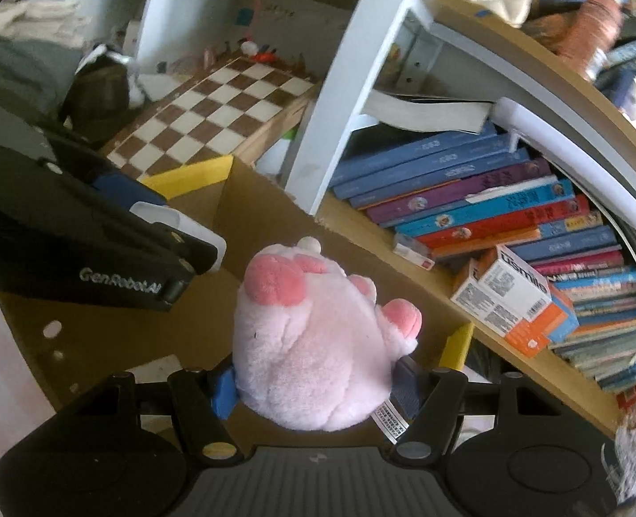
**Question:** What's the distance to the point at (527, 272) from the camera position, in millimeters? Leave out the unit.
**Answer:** 325

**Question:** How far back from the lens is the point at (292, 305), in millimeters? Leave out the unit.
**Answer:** 103

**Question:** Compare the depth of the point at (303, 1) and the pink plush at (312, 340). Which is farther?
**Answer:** point at (303, 1)

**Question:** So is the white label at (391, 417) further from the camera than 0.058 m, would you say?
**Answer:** Yes.

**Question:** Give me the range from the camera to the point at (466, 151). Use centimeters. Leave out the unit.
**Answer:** 34.1

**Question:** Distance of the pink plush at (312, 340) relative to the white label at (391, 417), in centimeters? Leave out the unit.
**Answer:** 4.9

